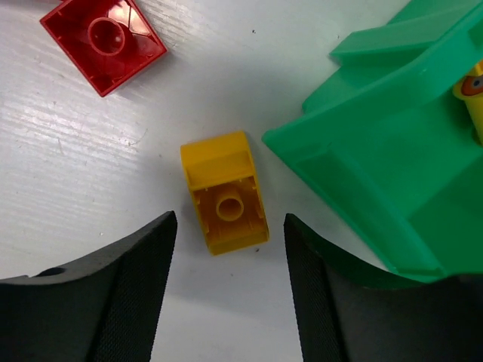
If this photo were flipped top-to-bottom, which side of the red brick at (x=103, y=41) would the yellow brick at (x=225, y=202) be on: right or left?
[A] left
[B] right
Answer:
[B]
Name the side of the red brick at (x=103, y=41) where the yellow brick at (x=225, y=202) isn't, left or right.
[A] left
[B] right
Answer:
[A]
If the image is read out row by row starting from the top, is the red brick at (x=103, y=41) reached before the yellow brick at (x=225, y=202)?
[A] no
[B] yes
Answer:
[B]
